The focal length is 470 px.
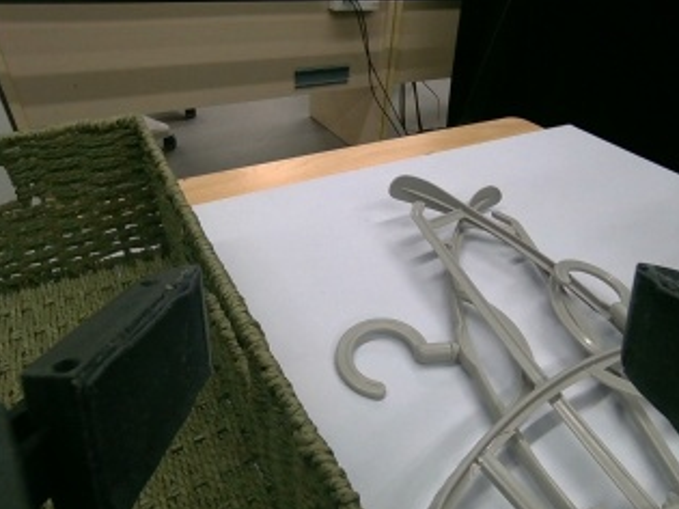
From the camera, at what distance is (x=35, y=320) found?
0.326m

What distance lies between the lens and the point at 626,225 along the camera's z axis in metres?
0.477

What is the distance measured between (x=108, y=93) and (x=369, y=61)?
0.830 meters

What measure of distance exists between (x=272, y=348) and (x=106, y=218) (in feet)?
0.529

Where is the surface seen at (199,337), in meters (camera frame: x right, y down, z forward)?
(-0.026, 0.016, 0.090)

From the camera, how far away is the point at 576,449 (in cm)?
27.0

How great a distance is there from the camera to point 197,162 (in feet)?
5.884

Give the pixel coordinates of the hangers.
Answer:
(470, 311)

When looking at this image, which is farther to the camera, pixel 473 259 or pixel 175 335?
pixel 473 259

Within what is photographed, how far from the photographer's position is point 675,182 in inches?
22.16

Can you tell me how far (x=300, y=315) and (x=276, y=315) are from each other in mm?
17

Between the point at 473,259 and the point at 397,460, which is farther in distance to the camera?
the point at 473,259

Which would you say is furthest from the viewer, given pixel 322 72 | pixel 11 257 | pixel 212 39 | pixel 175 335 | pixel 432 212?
pixel 322 72

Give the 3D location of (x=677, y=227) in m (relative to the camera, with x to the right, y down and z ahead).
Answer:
(0.362, -0.029, 0.476)

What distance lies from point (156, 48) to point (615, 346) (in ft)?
4.457

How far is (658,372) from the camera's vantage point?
0.263 feet

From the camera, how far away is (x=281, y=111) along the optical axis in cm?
224.8

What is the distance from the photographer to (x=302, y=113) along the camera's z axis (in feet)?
7.352
